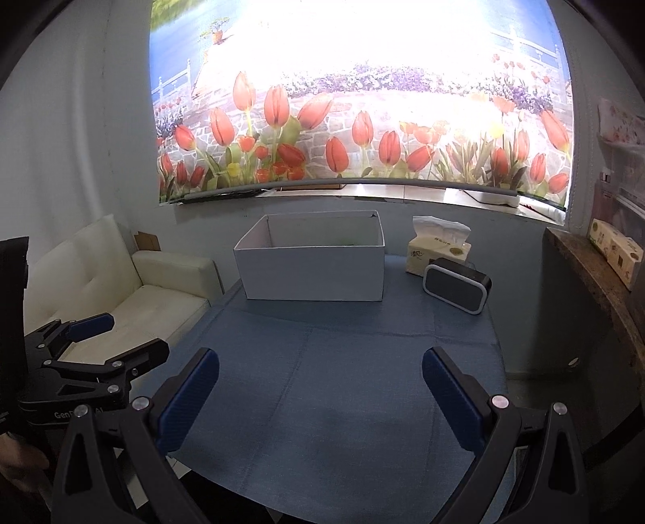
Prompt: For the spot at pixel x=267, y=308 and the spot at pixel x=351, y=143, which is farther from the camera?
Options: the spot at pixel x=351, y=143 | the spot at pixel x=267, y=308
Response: the spot at pixel x=351, y=143

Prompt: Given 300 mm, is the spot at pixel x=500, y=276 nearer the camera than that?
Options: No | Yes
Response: No

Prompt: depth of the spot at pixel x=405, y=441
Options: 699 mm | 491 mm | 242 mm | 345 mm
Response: 242 mm

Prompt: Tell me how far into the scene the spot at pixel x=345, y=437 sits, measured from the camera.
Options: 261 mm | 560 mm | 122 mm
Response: 261 mm

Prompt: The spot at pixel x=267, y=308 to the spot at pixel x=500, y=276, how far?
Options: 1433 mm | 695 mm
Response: 695 mm

